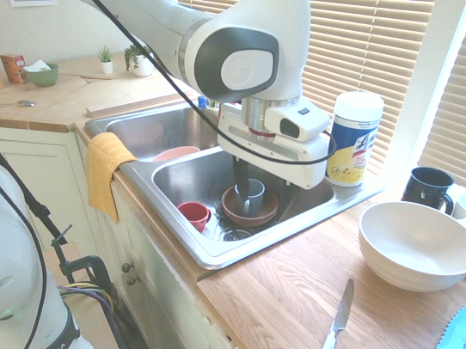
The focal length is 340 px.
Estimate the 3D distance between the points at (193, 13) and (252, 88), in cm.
11.1
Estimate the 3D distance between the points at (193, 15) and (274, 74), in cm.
11.5
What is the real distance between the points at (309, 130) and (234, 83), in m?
0.12
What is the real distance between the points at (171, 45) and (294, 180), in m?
0.25
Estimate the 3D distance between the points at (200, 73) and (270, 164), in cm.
19.2
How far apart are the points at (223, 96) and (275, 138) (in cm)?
12.1
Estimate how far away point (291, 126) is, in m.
0.44
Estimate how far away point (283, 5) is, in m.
0.38
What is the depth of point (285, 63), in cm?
41.2
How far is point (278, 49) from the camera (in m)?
0.39
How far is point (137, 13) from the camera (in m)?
0.41
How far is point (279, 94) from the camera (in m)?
0.43
